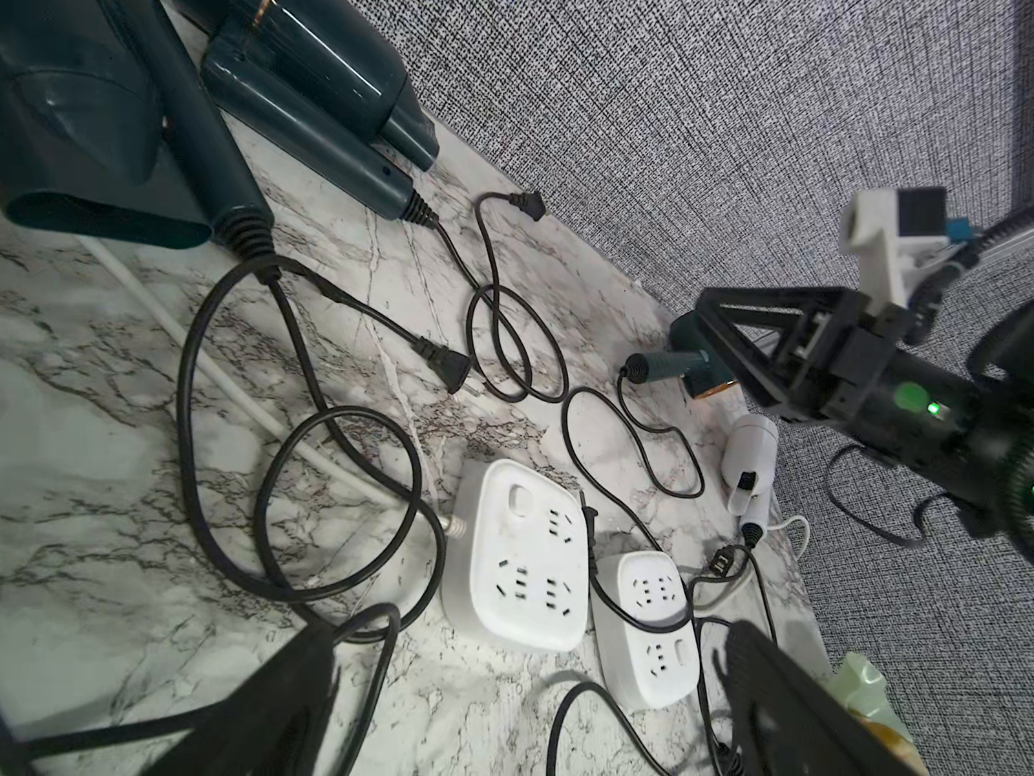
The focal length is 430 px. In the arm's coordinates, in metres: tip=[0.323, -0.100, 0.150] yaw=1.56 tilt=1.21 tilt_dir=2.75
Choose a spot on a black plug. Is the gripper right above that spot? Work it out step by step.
Black plug: pixel (450, 362)
Spot straight below the gripper: (285, 669)
Offset right in the picture ≈ 0.051 m
Offset up in the picture ≈ 0.165 m
Picture right, in the arm's axes = (cos(yaw), sin(yaw)) = (cos(1.56), sin(1.56)) = (0.011, 1.000)
Picture up, in the arm's axes = (-sin(yaw), cos(yaw)) = (-1.000, 0.011)
Move = offset right · picture right + offset up · picture up = 0.051 · (0.011, 1.000) + 0.165 · (-1.000, 0.011) = (-0.164, 0.053) m
New position = tip + move = (0.323, -0.100) + (-0.164, 0.053) = (0.159, -0.047) m
Length of the move = √((-0.164)² + 0.053²) = 0.172 m
Lined up (within 0.02 m)? 0.172 ≥ 0.02, so no
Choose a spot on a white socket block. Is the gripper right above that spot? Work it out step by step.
White socket block: pixel (514, 588)
Spot straight below the gripper: (285, 669)
Offset right in the picture ≈ 0.100 m
Offset up in the picture ≈ 0.037 m
Picture right, in the arm's axes = (cos(yaw), sin(yaw)) = (cos(1.56), sin(1.56)) = (0.011, 1.000)
Picture up, in the arm's axes = (-sin(yaw), cos(yaw)) = (-1.000, 0.011)
Move = offset right · picture right + offset up · picture up = 0.100 · (0.011, 1.000) + 0.037 · (-1.000, 0.011) = (-0.036, 0.100) m
New position = tip + move = (0.323, -0.100) + (-0.036, 0.100) = (0.287, 0.000) m
Length of the move = √((-0.036)² + 0.100²) = 0.106 m
Lined up (within 0.02 m)? 0.106 ≥ 0.02, so no
